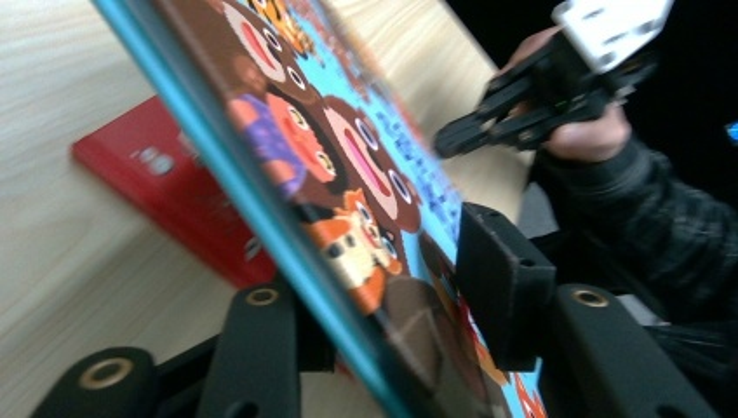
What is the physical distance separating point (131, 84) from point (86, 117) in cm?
3.0

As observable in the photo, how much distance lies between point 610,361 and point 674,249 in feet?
1.442

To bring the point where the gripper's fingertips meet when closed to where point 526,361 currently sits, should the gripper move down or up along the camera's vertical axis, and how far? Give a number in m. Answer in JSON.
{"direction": "down", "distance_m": 0.025}

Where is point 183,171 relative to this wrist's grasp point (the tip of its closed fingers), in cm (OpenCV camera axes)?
(-9.8, -2.4, 6.6)

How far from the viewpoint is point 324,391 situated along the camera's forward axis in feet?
0.627

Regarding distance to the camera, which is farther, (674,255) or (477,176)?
(674,255)

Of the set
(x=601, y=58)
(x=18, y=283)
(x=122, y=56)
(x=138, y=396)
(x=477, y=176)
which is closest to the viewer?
(x=138, y=396)

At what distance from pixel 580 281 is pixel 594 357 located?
492 mm

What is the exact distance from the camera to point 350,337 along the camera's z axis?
0.063 metres

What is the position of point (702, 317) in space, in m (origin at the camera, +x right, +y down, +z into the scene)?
(0.371, 0.121, 0.414)

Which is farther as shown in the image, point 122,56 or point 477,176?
point 477,176

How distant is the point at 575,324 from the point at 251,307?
5.5cm

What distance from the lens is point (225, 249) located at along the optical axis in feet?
0.582

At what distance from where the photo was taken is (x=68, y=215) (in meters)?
0.153

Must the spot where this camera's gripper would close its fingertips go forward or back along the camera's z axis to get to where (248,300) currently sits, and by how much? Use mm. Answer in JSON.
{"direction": "back", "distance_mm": 43}

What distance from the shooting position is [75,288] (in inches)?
5.74

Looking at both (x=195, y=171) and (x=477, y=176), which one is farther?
(x=477, y=176)

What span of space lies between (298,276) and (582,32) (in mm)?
265

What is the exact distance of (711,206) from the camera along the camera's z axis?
39.3 cm

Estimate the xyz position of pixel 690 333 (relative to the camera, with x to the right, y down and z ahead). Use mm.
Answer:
(300, 116, 347)

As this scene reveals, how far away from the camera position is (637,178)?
35.1 cm

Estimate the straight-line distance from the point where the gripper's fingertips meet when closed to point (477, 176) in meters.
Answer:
0.266

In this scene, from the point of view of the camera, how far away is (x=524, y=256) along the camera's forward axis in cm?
7.5

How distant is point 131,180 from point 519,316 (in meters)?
0.164

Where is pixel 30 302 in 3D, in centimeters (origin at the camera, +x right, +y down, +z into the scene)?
(-12.3, 3.4, 13.7)

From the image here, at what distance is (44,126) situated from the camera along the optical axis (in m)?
0.159

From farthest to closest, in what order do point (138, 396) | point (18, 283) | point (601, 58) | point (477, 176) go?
point (477, 176)
point (601, 58)
point (18, 283)
point (138, 396)
